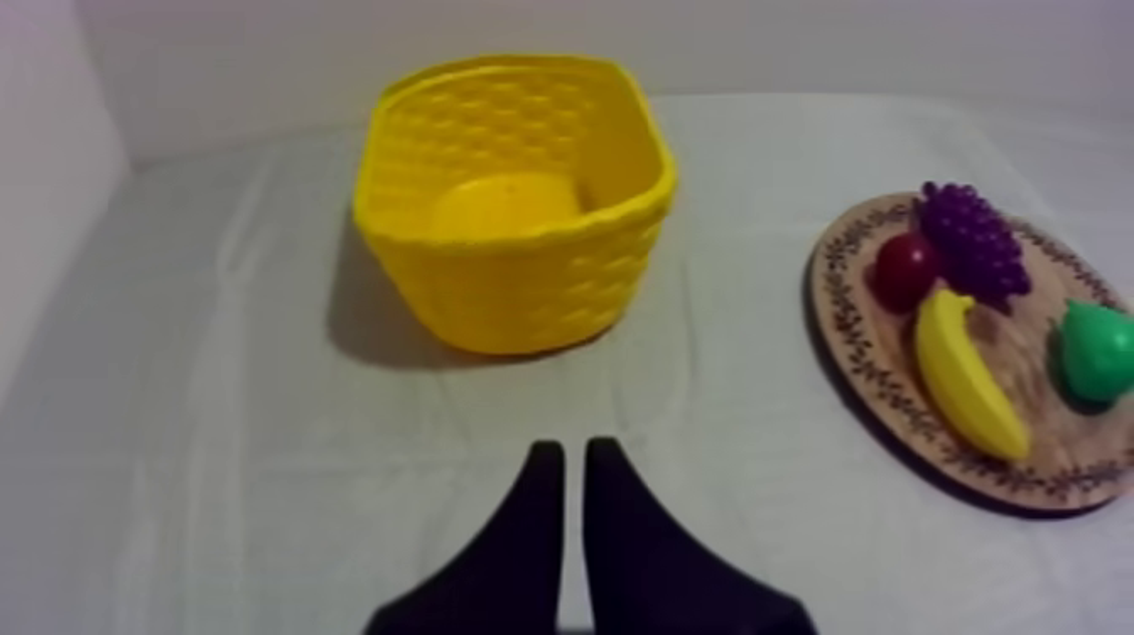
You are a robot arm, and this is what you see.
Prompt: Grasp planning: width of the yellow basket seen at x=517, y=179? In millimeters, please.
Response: ~177 mm

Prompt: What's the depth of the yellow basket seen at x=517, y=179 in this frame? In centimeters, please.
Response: ~55 cm

